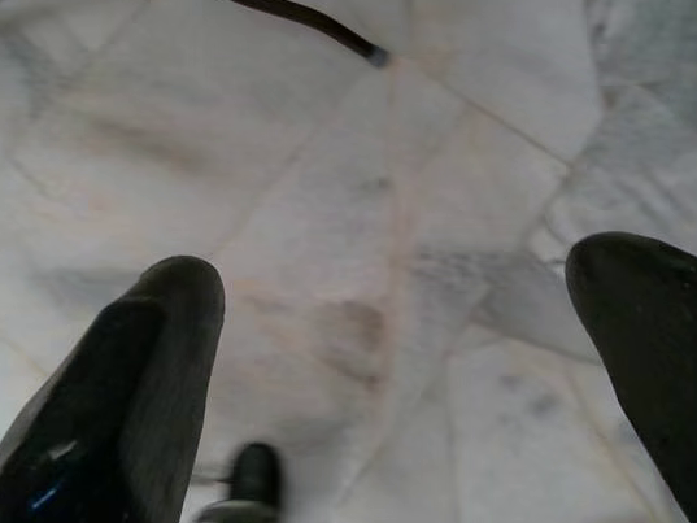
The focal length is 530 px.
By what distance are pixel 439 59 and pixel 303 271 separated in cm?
38.9

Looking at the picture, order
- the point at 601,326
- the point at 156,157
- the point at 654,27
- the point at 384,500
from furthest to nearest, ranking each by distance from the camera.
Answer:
1. the point at 654,27
2. the point at 156,157
3. the point at 384,500
4. the point at 601,326

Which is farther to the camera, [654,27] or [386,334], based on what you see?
[654,27]

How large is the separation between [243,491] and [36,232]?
1.453 feet

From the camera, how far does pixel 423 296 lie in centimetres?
68.0

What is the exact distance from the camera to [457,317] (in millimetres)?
674

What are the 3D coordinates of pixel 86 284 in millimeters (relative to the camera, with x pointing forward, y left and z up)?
(683, 347, -32)

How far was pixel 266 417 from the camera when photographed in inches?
25.32

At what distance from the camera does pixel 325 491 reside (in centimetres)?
62.7

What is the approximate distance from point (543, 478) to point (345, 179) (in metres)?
0.451

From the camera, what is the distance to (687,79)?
2.701ft

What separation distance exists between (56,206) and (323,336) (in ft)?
1.353

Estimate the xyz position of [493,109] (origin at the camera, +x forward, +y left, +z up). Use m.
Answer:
(0.769, -0.212, 0.221)

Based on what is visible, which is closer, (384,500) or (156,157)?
(384,500)

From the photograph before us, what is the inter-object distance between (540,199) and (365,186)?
23.9cm

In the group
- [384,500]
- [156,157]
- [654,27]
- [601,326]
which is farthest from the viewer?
[654,27]

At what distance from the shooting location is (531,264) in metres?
0.691

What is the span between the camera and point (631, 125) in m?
0.788

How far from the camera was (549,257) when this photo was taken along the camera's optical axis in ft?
2.274

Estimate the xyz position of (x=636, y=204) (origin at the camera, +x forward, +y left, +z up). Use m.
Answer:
(0.734, -0.400, 0.079)

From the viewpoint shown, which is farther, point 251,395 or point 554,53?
point 554,53

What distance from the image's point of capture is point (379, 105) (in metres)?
0.752

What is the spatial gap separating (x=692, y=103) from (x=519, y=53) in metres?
0.275
